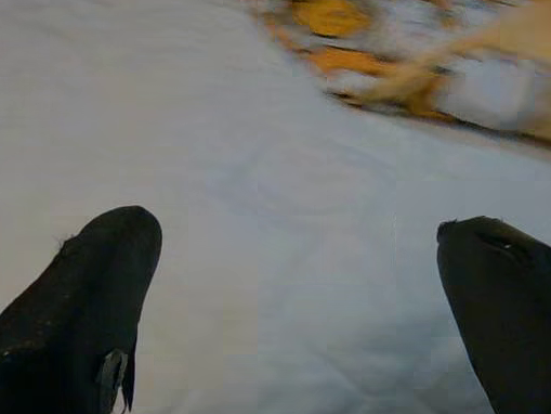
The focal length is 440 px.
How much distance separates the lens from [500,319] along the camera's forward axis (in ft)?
0.25

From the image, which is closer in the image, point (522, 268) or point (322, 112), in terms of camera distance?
point (522, 268)

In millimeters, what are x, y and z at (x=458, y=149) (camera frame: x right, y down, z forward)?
(182, -58, 439)

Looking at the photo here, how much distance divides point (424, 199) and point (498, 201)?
6.7 centimetres

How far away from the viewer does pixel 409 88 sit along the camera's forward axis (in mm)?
457

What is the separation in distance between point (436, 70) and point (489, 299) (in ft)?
1.38

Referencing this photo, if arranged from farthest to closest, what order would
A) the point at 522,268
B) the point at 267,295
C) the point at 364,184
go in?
the point at 364,184 > the point at 267,295 > the point at 522,268

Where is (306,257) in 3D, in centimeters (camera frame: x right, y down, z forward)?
(2.6, 4.1, 36.0)

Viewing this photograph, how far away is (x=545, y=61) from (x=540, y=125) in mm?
70

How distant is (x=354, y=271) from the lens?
0.35m

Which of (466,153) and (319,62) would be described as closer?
(466,153)

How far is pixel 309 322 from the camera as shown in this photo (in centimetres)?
33.3

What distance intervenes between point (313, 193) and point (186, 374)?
18.8 cm

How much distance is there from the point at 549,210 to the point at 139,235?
0.41 m

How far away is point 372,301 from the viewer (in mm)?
344

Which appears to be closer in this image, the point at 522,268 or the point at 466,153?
the point at 522,268

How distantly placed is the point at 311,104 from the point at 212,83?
0.13 meters

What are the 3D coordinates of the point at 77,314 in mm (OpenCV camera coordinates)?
(-28, 15, 62)

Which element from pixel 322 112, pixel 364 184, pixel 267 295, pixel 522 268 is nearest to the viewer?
pixel 522 268

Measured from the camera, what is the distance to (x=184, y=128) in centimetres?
46.9

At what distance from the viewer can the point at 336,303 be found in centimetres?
34.0

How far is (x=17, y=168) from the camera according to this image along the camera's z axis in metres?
0.42

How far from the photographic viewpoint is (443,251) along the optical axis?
3.93 inches
